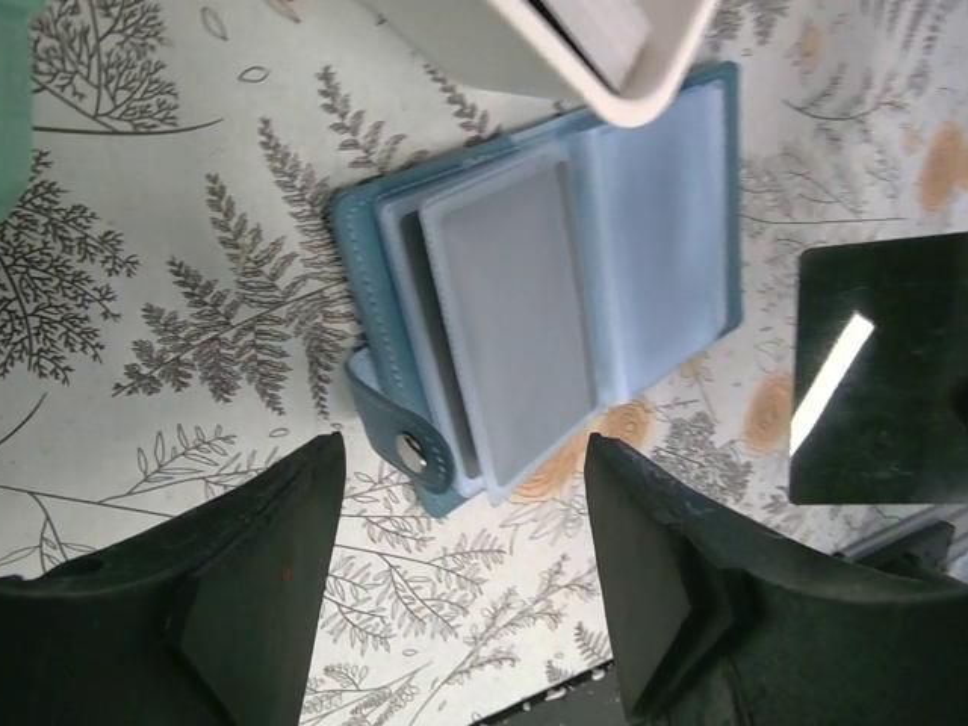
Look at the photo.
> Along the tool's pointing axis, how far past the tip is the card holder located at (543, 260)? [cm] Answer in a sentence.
Looking down the gripper's axis, the fingertips are behind the card holder located at (543, 260) by 6.7 cm.
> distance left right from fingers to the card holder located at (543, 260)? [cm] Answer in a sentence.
Relative to the jaws, the side-to-side position of the card holder located at (543, 260) is 2.1 cm to the right.
